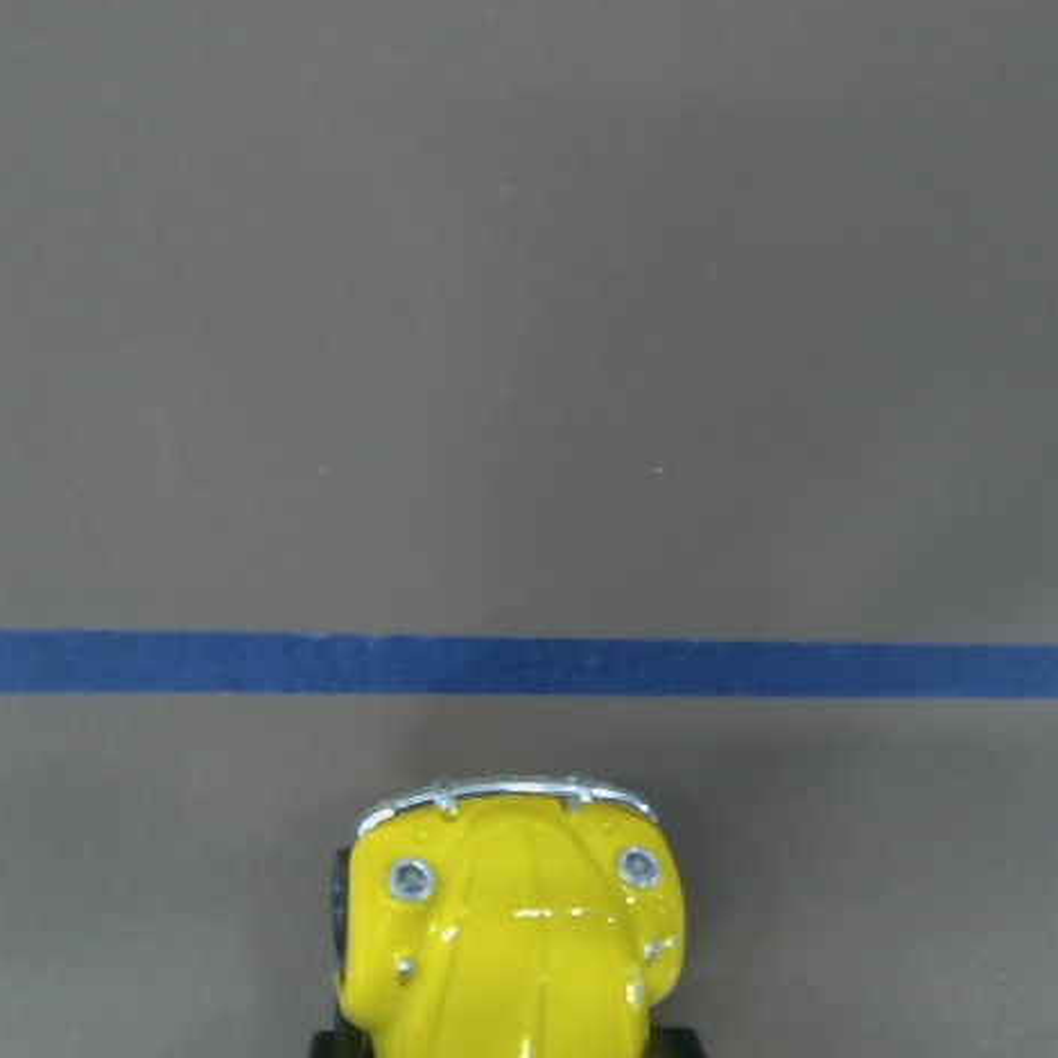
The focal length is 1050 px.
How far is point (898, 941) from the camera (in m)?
0.19
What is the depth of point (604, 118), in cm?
15.3
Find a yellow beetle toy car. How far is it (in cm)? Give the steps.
Pixel: (505, 909)
Endpoints: (333, 916), (683, 916)
Apparent span = 683 − 333 = 350 px
Real span ≈ 4.8 cm
Distance from the camera = focal length × real span / apparent span = 1050 × 4.8 / 350 = 14.4 cm
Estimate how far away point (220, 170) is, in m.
0.15
